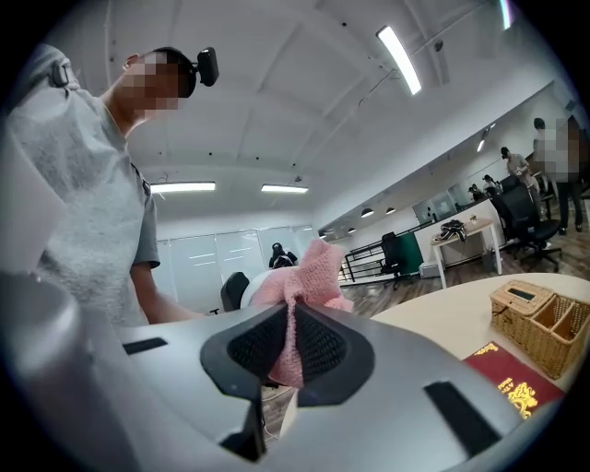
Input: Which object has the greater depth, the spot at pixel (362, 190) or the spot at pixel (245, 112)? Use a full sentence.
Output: From the camera's viewpoint, the farther of the spot at pixel (362, 190) and the spot at pixel (245, 112) is the spot at pixel (362, 190).
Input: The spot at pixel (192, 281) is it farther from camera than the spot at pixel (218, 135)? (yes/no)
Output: Yes
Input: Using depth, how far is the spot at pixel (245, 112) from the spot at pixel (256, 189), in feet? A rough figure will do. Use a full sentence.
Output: distance from the spot at pixel (245, 112) to the spot at pixel (256, 189) is roughly 8 ft
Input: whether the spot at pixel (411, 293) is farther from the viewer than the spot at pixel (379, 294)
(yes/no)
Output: No
